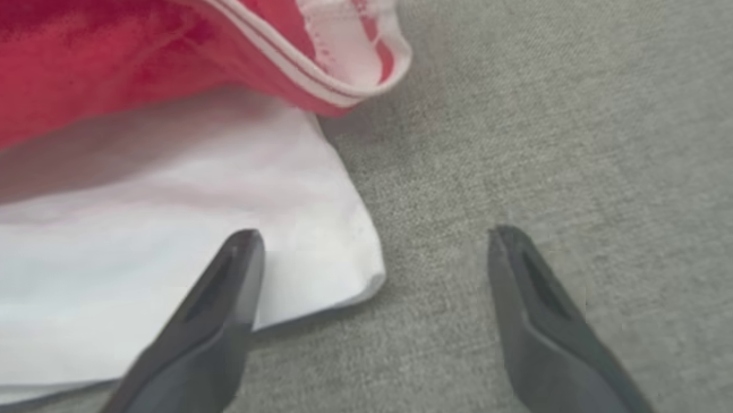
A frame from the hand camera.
- camera-to-spot at pixel [620, 286] distance (meters): 0.100
- line length the spot at pixel [632, 73] to the spot at pixel [445, 144] (meters): 0.044
- the spot at pixel [445, 144] depth value (meters): 0.127
- d(the spot at pixel [441, 335], the spot at pixel [545, 384]) (meters): 0.027
- closest to lens, the spot at pixel [545, 384] or the spot at pixel [556, 120]: spot at pixel [545, 384]
- estimated depth of the spot at pixel [441, 335] (meters): 0.104
